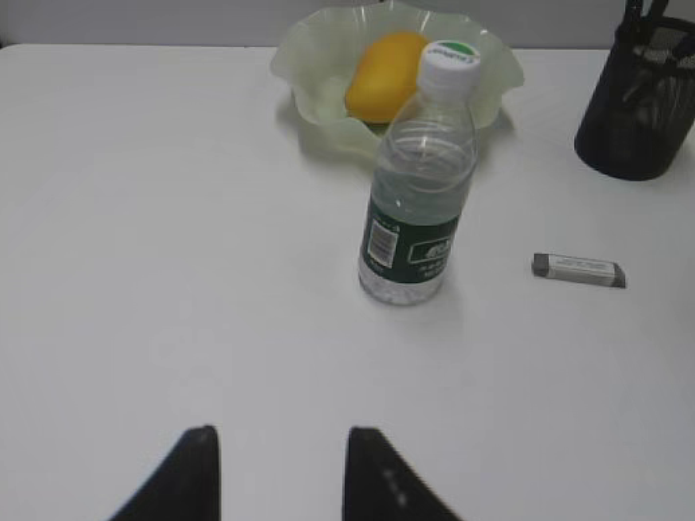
Of the eraser @ <556, 267> and the bottle @ <428, 151>, how many sit further right in the photo than the bottle @ <428, 151>: one or none? One.
With the origin at the bottle @ <428, 151> and x increasing to the right in the image, is the eraser @ <556, 267>'s x coordinate negative or positive? Positive.
